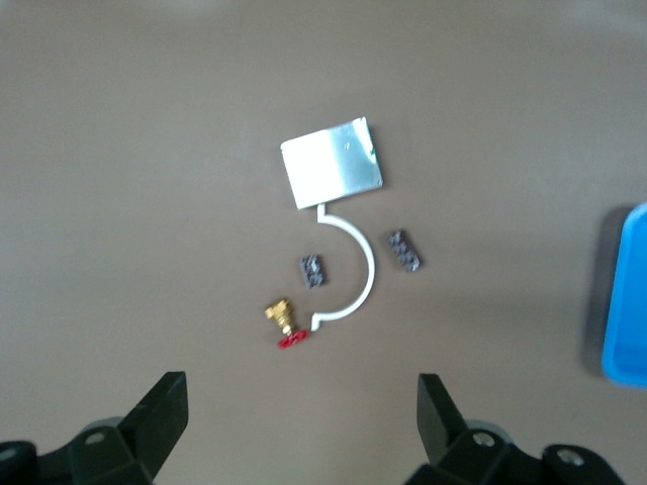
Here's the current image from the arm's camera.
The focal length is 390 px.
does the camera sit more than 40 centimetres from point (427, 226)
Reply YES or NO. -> YES
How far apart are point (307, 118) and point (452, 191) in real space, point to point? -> approximately 24.8 centimetres
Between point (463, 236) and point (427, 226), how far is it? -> approximately 5.7 centimetres
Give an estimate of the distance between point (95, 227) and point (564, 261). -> approximately 76.2 centimetres
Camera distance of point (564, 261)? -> approximately 58.4 centimetres
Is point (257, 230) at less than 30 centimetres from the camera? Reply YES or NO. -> NO
